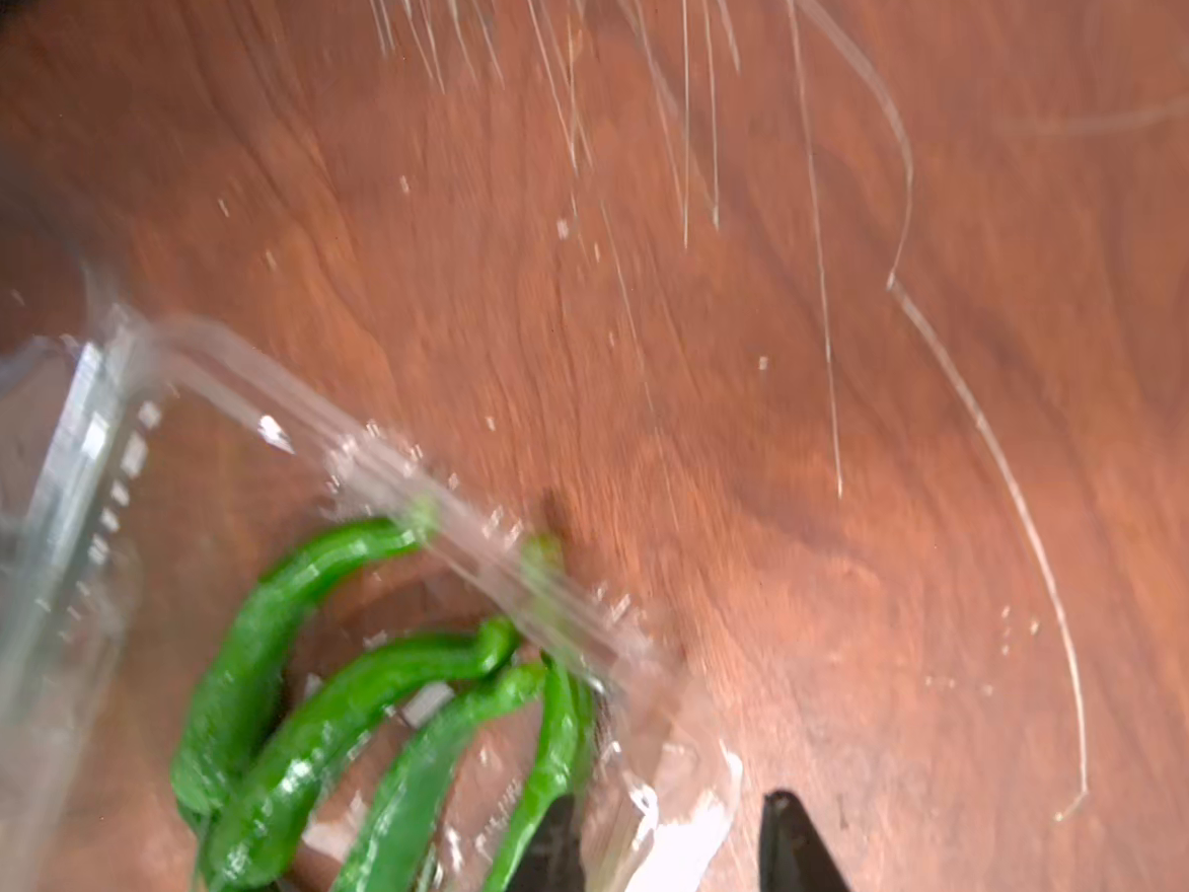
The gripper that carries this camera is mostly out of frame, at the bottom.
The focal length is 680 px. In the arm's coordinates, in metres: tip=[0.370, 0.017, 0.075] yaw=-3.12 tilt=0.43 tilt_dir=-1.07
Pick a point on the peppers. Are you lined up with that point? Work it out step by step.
Peppers: at (287, 746)
Where the gripper would land: (753, 664)
Error right in the image ≈ -0.115 m
Error up in the image ≈ -0.025 m
Image right, in the arm's axes = (cos(yaw), sin(yaw)) = (cos(-3.12), sin(-3.12)) = (-1.000, -0.022)
Image up, in the arm's axes = (-sin(yaw), cos(yaw)) = (0.022, -1.000)
Move = error right · image right + error up · image up = -0.115 · (-1.000, -0.022) + (-0.025) · (0.022, -1.000) = (0.114, 0.028) m
Goal = tip + move = (0.370, 0.017) + (0.114, 0.028) = (0.484, 0.045) m
Length of the move = √(0.114² + 0.028²) = 0.117 m
Lined up (within 0.02 m)? 0.117 ≥ 0.02, so no
